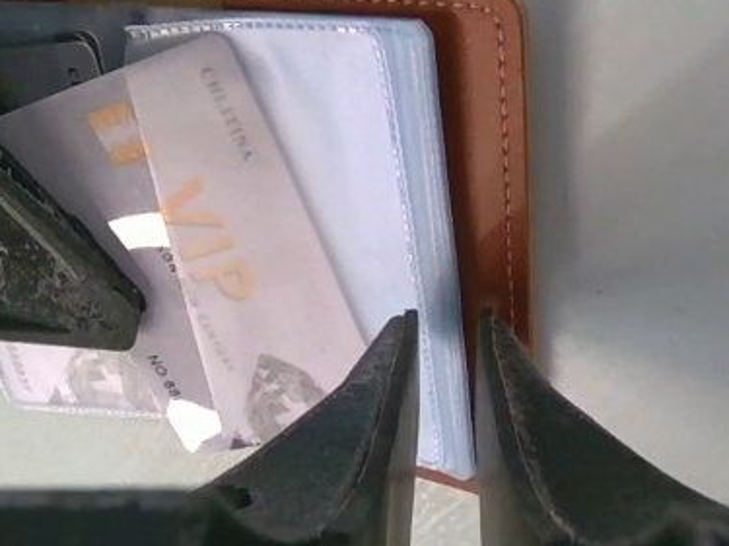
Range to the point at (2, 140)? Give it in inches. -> 6.6 in
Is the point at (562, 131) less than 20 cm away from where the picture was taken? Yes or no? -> yes
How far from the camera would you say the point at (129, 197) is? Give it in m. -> 0.169 m
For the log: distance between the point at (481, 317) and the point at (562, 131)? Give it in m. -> 0.036 m
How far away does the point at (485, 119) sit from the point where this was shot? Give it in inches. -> 5.4 in
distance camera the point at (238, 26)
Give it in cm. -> 14.7 cm
